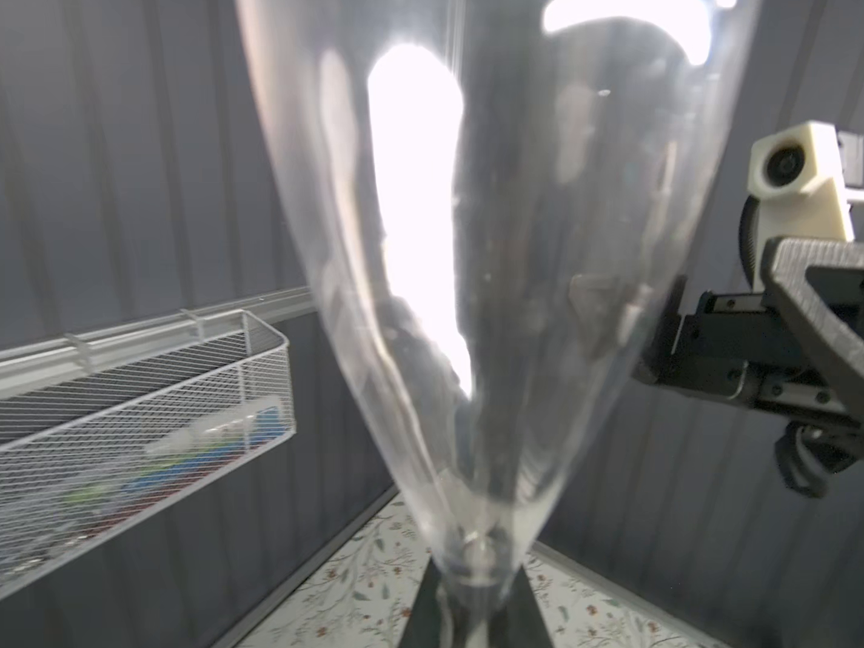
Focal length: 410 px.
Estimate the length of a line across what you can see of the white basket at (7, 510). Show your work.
Real size ≈ 13.8 cm
Edge pixels: (28, 393), (109, 537)
Size in pixels = √((109 − 28)² + (537 − 393)²) = 165 px
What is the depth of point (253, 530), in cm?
61.9
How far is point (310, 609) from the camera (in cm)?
64.3
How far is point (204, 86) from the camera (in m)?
0.418
